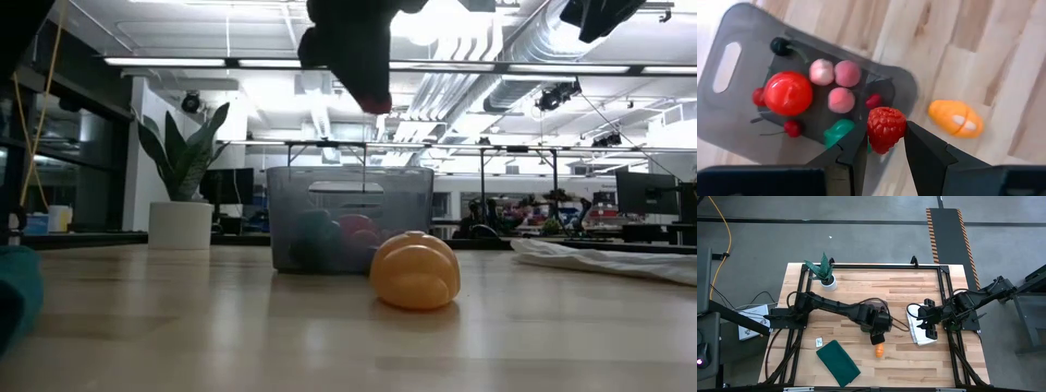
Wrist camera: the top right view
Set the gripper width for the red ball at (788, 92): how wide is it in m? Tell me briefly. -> Probably around 0.055 m.
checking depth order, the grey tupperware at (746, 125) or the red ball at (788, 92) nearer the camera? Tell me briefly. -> the red ball
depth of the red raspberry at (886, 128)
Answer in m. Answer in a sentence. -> The red raspberry at (886, 128) sits about 0.099 m away.
